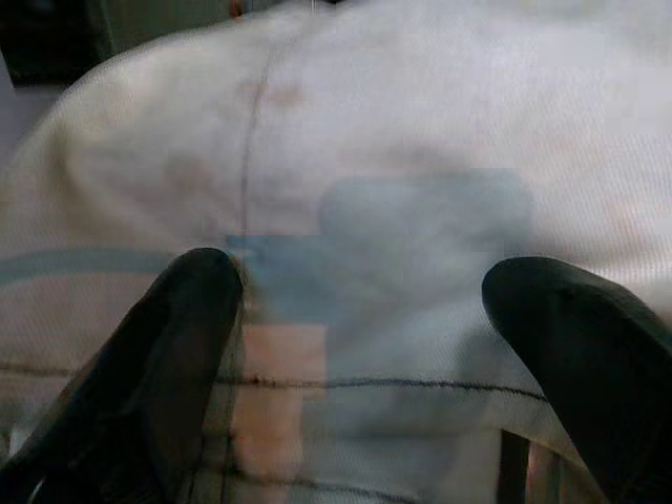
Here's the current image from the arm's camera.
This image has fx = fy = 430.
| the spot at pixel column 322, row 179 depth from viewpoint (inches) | 4 |
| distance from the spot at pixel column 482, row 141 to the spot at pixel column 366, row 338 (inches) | 2 |
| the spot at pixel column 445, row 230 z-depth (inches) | 4 |
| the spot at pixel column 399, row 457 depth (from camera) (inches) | 4 |
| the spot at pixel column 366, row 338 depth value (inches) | 4 |
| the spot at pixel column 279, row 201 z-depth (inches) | 4 |
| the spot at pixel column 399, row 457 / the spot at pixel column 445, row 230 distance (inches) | 2 |
